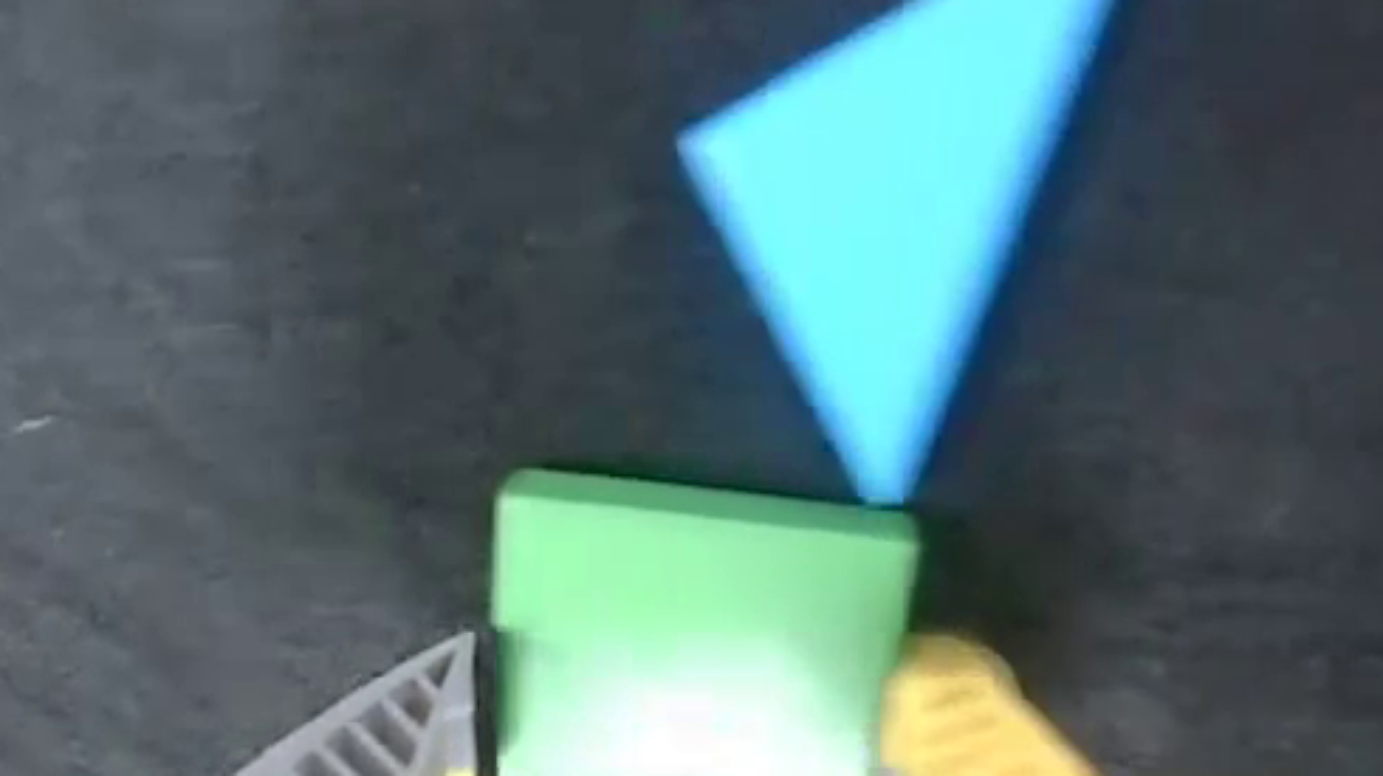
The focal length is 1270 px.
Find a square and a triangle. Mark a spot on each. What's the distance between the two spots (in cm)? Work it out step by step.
Square: at (698, 670), depth: about 12.0 cm
Triangle: at (927, 190), depth: about 10.4 cm
Gap in the image plane: about 4.5 cm
Depth gap = 12.0 - 10.4 = 1.6 cm
Total distance = sqrt(gap in the image plane^2 + depth gap^2) = sqrt(4.5^2 + 1.6^2) = 4.8 cm
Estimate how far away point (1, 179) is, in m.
0.122
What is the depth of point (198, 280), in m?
0.121
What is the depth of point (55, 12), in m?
0.114
